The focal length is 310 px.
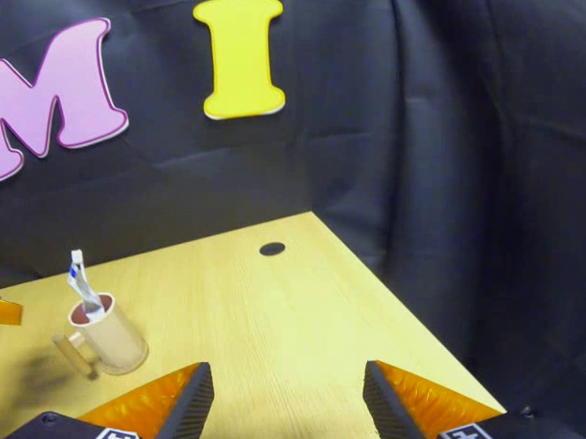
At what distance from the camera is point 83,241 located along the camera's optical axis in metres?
0.60

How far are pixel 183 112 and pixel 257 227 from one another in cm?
35.8

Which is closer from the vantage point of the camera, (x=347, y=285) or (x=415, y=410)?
(x=415, y=410)

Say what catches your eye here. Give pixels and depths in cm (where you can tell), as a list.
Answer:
- toothpaste (84,284)
- cup (115,335): 32.9 cm

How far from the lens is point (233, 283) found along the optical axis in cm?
52.7

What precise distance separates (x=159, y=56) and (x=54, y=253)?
583 mm

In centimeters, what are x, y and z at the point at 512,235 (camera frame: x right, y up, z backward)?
(40.9, -2.6, -45.6)

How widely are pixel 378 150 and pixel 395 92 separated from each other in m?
0.16

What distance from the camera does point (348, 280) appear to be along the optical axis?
19.18 inches

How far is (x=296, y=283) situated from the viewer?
0.50 meters

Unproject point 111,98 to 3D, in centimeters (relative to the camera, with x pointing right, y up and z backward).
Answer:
(-34.5, 27.2, -46.5)

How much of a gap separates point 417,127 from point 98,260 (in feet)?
2.70

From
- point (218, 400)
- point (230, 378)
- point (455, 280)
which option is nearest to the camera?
point (218, 400)

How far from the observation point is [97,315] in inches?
12.93

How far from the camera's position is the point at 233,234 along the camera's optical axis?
28.45 inches

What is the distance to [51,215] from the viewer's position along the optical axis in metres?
0.53

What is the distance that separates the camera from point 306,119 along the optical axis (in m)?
0.62

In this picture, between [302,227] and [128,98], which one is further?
[302,227]
